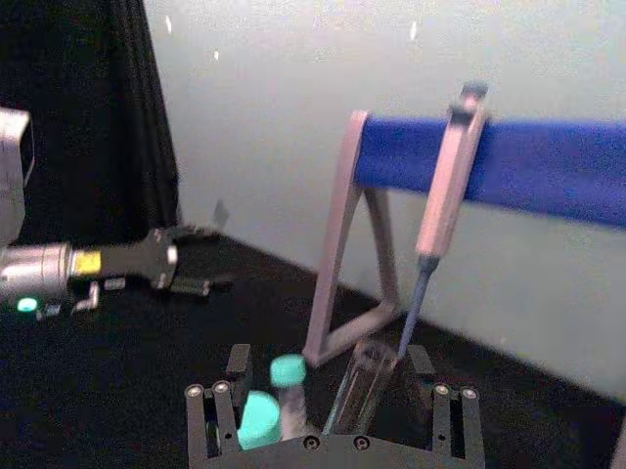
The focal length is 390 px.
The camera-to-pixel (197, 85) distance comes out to 82.0 centimeters.
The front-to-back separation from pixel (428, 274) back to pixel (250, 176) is 44.0 centimeters.
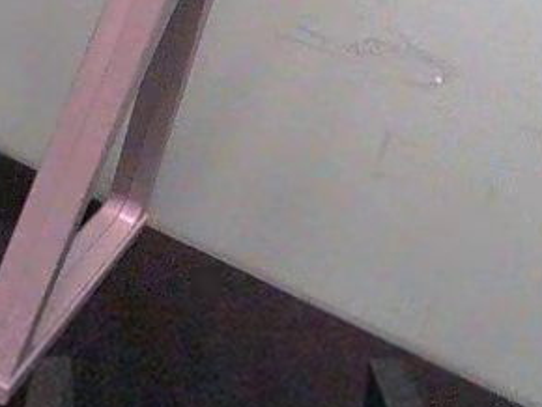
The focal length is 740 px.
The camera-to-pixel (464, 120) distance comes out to 39.8 centimeters.
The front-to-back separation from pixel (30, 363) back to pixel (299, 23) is 8.4 centimeters.
